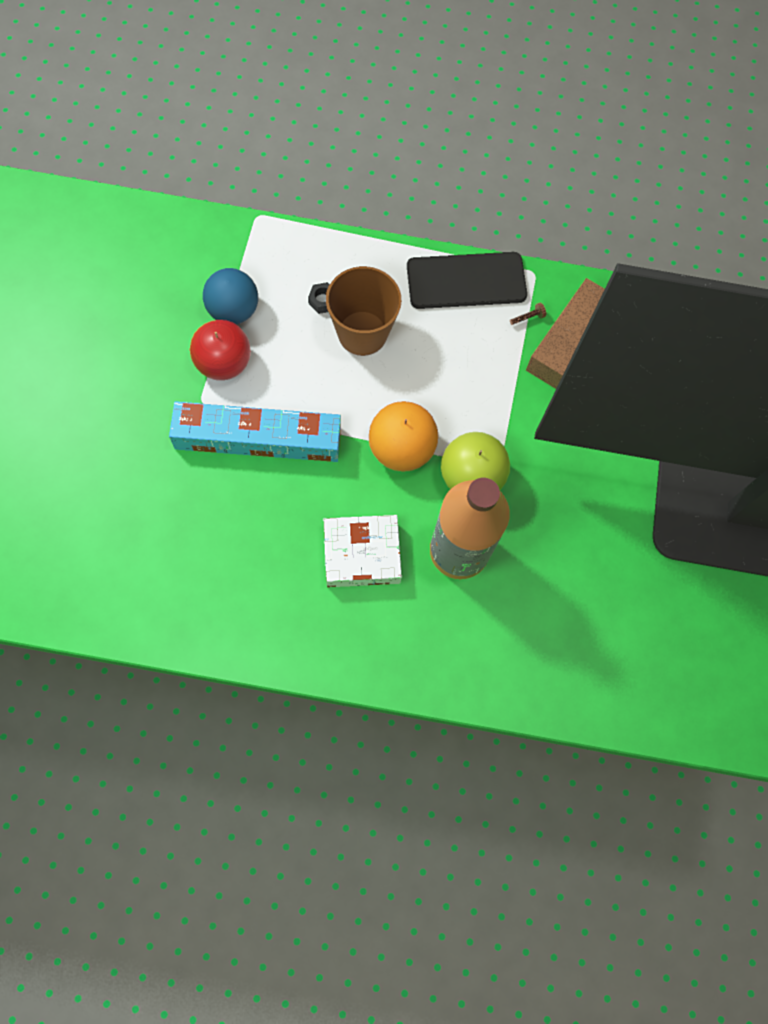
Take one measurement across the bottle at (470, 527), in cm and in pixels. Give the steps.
Physical size ≈ 6.6 cm
Edges: (438, 517), (500, 538)
Size in pixels = √((500 − 438)² + (538 − 517)²) = 65 px
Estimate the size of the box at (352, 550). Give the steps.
Physical size ≈ 8.1 cm
Edges: (325, 552), (398, 549)
Size in pixels = √((398 − 325)² + (552 − 549)²) = 73 px
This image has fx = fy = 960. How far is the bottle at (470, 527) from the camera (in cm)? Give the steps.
Depth = focal length × physical size / size in pixels = 960 × 6.6 / 65 = 97.5 cm
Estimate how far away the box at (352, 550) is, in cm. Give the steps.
Depth = focal length × physical size / size in pixels = 960 × 8.1 / 73 = 106.5 cm
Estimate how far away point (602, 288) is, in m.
1.174
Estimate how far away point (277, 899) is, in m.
1.674
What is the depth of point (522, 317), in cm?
118.6
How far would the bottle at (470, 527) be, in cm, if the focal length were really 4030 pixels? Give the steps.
Depth = focal length × physical size / size in pixels = 4030 × 6.6 / 65 = 409.2 cm
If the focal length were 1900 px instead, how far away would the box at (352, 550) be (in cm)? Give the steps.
Depth = focal length × physical size / size in pixels = 1900 × 8.1 / 73 = 210.8 cm
